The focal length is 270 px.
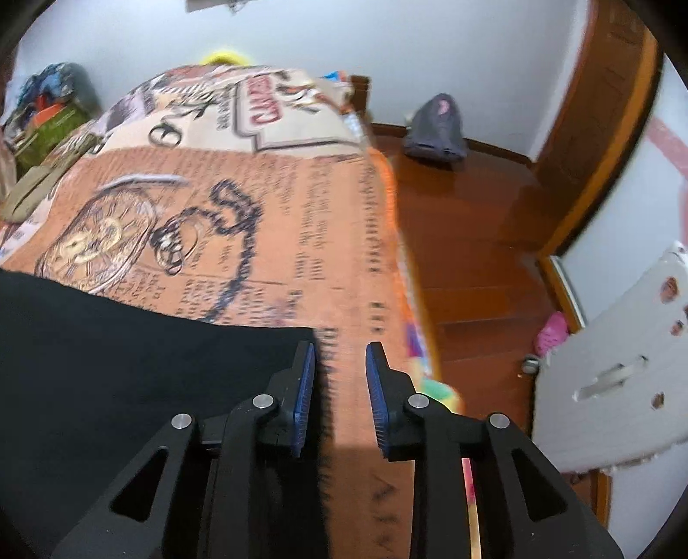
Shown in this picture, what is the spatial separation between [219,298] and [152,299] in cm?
5.0

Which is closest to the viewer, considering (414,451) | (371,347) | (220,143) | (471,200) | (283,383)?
(414,451)

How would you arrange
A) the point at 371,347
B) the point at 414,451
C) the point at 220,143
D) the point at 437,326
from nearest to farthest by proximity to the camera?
1. the point at 414,451
2. the point at 371,347
3. the point at 220,143
4. the point at 437,326

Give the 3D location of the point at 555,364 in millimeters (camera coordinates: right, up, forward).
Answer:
(582, -226, 535)

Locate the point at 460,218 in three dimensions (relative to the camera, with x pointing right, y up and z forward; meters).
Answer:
(0.502, 0.266, 1.059)

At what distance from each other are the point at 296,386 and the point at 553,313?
3.639 ft

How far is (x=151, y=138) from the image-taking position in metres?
0.228

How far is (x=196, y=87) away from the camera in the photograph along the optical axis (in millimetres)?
420

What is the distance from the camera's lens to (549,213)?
4.057 ft

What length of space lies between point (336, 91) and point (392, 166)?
80.0 centimetres

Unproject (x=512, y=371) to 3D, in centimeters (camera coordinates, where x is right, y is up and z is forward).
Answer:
(52.3, -28.0, 67.3)

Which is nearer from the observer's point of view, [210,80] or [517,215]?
[210,80]

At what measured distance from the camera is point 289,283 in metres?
0.172

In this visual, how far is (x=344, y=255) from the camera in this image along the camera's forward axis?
0.191 metres

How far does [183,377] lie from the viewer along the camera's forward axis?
11.8 cm

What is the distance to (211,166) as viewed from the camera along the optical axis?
231 millimetres

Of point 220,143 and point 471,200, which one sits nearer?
point 220,143

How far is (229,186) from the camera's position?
0.222m

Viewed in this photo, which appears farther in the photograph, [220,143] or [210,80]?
[210,80]

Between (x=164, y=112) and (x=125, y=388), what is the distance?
0.372 meters

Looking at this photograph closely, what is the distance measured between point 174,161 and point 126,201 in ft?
0.220

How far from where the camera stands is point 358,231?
0.207 meters

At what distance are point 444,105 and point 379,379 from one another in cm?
153.8
